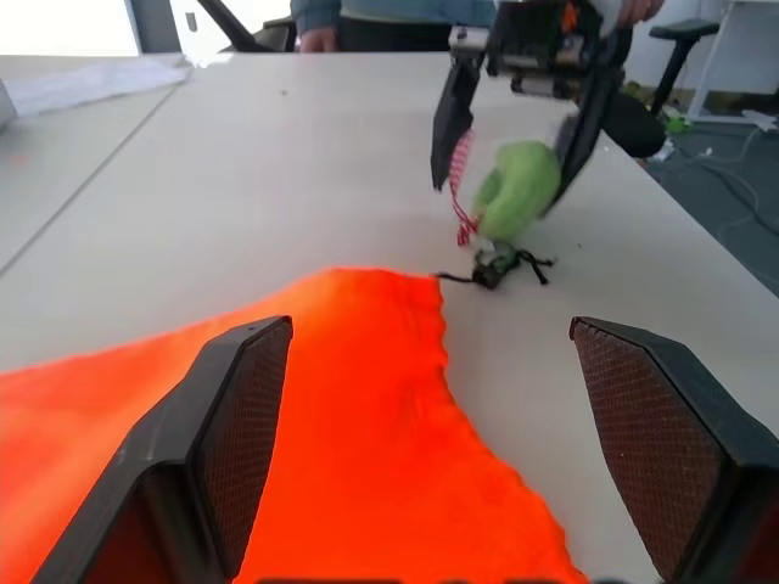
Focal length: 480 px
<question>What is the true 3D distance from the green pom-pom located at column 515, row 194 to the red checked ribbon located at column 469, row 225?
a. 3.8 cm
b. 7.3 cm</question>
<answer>a. 3.8 cm</answer>
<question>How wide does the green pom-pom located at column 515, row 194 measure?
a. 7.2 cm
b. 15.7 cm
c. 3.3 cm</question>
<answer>c. 3.3 cm</answer>
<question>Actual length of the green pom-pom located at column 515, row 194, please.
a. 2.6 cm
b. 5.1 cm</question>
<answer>b. 5.1 cm</answer>
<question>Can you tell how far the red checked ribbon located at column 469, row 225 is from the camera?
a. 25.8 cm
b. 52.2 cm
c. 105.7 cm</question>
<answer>a. 25.8 cm</answer>
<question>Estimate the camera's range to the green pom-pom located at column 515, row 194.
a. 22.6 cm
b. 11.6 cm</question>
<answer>a. 22.6 cm</answer>
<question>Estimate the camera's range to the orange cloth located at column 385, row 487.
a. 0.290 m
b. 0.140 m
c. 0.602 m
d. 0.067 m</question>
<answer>b. 0.140 m</answer>
